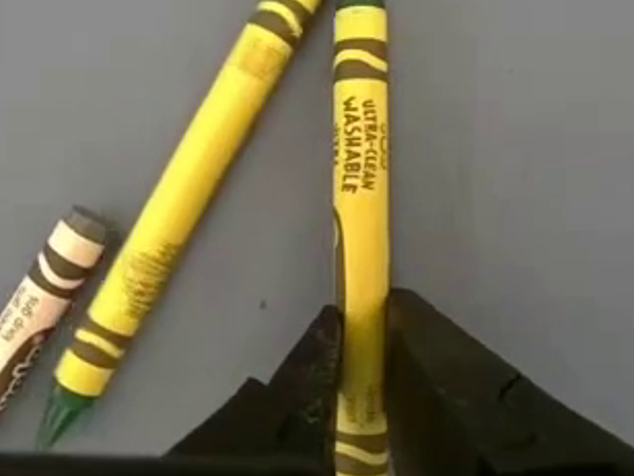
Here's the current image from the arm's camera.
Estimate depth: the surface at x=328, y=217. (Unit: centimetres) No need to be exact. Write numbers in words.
Eleven centimetres.

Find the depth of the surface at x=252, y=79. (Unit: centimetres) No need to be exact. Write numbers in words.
Ten centimetres.

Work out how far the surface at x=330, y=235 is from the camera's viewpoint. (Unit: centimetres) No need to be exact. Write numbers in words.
Eleven centimetres.

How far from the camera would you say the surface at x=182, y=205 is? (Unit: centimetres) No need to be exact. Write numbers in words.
Ten centimetres.

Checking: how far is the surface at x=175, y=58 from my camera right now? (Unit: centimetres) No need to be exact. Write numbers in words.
Eleven centimetres.

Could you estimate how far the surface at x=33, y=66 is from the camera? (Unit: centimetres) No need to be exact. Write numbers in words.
Eleven centimetres.

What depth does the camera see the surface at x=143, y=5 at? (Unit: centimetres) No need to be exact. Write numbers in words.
Eleven centimetres.

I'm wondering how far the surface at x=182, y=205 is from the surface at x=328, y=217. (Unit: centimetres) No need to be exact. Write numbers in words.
Two centimetres.

